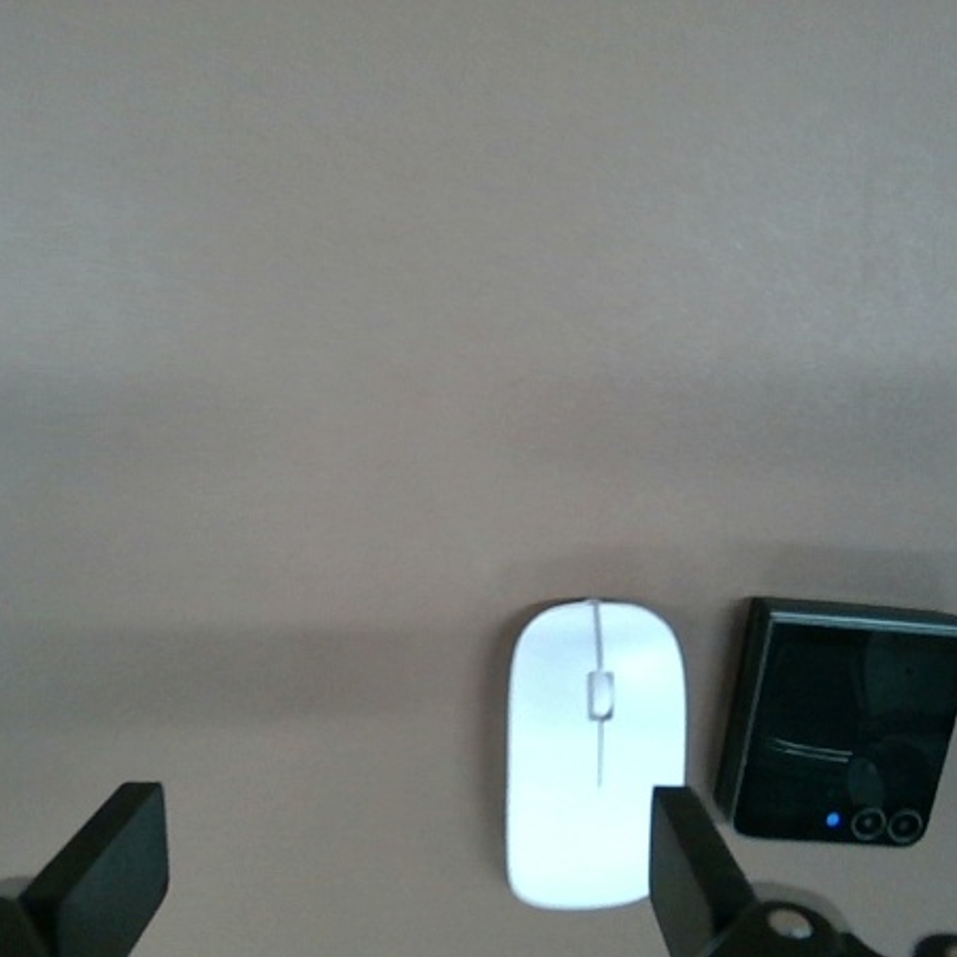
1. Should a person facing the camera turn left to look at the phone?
Yes.
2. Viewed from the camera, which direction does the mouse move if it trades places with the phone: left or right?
Right.
